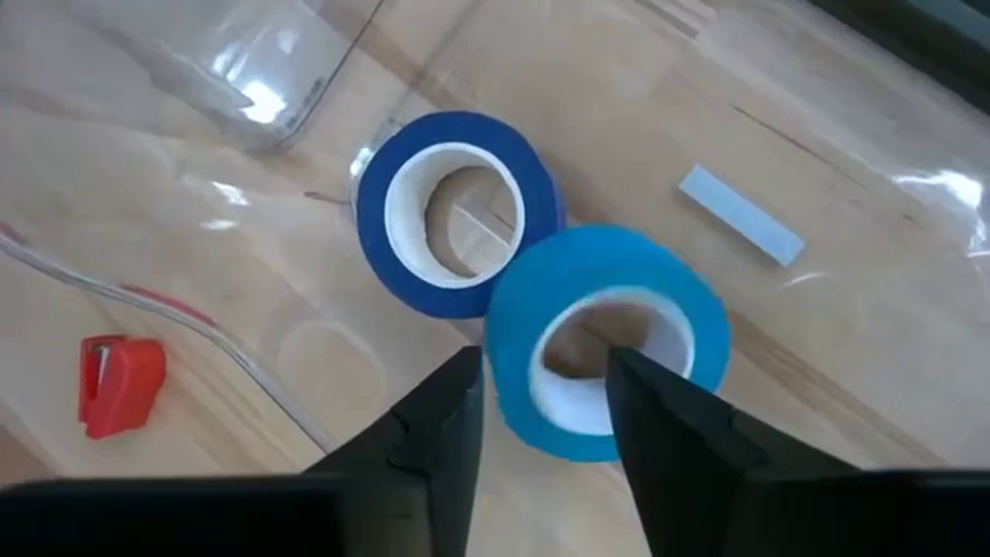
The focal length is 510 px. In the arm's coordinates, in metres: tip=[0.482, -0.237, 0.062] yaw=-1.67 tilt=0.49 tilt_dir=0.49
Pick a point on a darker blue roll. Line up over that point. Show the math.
Darker blue roll: pixel (452, 212)
Going straight down, the gripper lands at: (585, 345)
Error right in the image ≈ -0.046 m
Error up in the image ≈ 0.046 m
Image right, in the arm's axes = (cos(yaw), sin(yaw)) = (cos(-1.67), sin(-1.67)) = (-0.099, -0.995)
Image up, in the arm's axes = (-sin(yaw), cos(yaw)) = (0.995, -0.099)
Move = error right · image right + error up · image up = -0.046 · (-0.099, -0.995) + 0.046 · (0.995, -0.099) = (0.050, 0.041) m
Target = tip + move = (0.482, -0.237) + (0.050, 0.041) = (0.532, -0.196) m
Length of the move = √(0.050² + 0.041²) = 0.065 m
Lined up already (within 0.02 m)? 0.065 ≥ 0.02, so no
